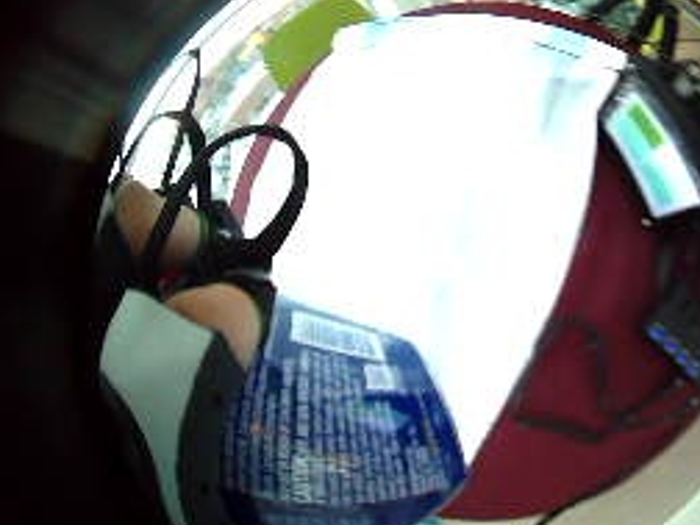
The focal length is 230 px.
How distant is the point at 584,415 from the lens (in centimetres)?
9.7

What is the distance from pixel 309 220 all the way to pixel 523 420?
32.2cm

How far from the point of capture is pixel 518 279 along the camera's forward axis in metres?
0.153

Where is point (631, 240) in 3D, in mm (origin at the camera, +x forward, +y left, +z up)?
(86, -238, 29)

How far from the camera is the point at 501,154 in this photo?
0.167 m

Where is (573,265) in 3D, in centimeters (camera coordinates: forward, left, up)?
(12.4, -18.2, 0.1)

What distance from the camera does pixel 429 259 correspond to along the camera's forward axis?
0.672 feet

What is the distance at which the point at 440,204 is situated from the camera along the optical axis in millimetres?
202

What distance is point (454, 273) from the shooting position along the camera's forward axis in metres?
0.189

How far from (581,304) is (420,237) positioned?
165 mm

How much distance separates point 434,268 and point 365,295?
0.077 m

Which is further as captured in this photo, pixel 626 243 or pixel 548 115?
pixel 548 115

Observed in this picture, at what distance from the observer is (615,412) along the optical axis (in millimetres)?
72

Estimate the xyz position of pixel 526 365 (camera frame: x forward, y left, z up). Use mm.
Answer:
(138, -143, -91)

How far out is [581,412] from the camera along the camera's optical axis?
0.100 metres

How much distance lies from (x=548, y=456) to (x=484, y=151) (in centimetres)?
34.4

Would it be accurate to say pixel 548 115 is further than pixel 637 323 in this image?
Yes

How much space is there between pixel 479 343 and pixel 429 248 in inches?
3.94

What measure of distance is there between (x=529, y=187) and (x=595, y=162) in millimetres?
84

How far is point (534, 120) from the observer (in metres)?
0.142
